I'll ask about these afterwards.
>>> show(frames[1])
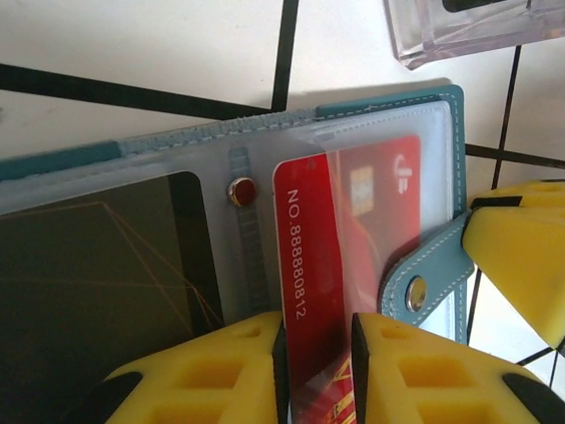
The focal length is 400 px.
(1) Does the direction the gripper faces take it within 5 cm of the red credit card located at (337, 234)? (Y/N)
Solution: Y
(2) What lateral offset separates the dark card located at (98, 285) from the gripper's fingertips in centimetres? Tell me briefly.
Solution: Just about 3.9 cm to the left.
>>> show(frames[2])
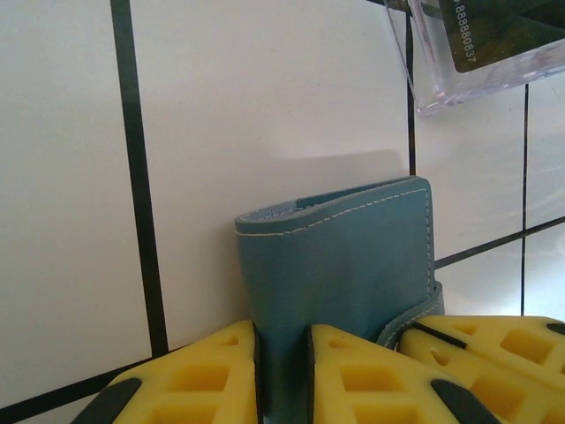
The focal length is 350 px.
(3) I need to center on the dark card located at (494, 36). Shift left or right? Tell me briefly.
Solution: Right, judging by the image.
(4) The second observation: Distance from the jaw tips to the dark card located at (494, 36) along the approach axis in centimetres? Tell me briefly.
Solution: It's 6.7 cm.
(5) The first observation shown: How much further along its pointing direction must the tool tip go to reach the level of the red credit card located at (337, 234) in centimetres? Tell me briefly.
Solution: About 0.6 cm.
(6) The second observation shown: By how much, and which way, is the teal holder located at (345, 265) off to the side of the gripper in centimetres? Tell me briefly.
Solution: Roughly 1.5 cm to the right.
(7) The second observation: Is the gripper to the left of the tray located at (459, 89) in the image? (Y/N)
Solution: Y
